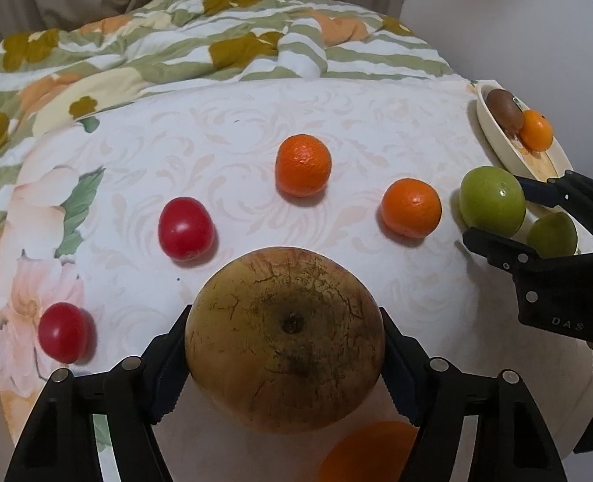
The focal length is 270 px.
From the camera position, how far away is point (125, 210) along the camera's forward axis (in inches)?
5.65

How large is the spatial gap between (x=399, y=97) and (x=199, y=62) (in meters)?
0.459

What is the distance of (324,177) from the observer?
14.6 centimetres

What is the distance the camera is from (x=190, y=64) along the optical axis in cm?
45.8

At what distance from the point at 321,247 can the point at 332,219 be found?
2.0 cm

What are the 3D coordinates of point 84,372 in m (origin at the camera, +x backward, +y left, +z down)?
(-0.102, 0.117, 0.074)

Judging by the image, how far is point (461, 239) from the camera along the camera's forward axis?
0.170 m

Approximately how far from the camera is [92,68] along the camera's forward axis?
0.437 metres

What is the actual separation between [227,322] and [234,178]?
110 mm

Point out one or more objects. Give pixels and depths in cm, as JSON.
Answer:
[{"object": "big russet yellow-brown apple", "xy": [285, 344], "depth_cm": 7.1}]

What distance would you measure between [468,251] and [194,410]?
0.652 ft

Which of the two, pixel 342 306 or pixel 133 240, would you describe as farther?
pixel 133 240

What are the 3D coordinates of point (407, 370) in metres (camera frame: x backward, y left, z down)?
(-0.072, -0.035, 0.040)

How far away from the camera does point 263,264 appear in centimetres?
8.8

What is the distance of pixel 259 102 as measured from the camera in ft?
0.638

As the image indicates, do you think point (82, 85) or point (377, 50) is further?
point (377, 50)

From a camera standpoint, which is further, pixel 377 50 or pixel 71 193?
pixel 377 50

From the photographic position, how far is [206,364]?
0.072m
